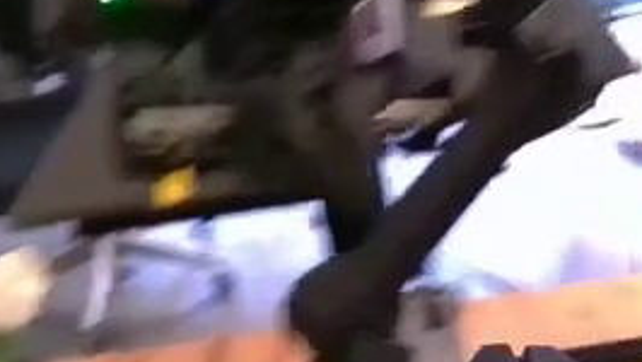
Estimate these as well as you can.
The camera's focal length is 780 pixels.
The spot at pixel (208,358) appears at a camera distance of 0.797 metres.
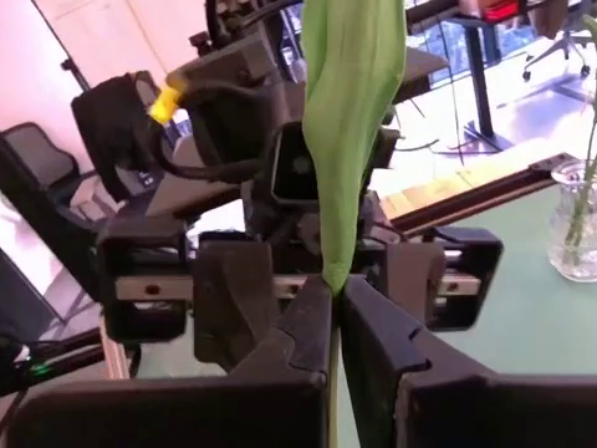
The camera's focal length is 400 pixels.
The spot at pixel (521,205) appears at a camera distance of 0.593 metres.
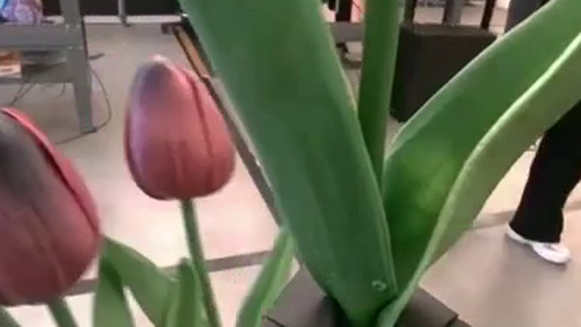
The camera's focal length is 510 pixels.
The spot at pixel (392,229) appears at a camera distance of 0.088 metres.
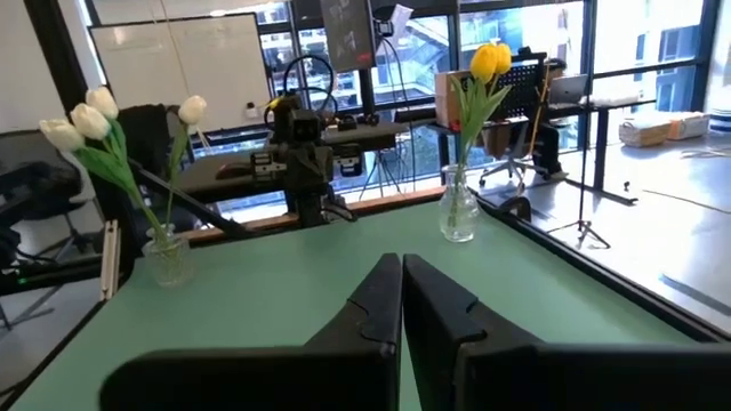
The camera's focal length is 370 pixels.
The spot at pixel (174,207) appears at a camera distance of 0.739 metres.
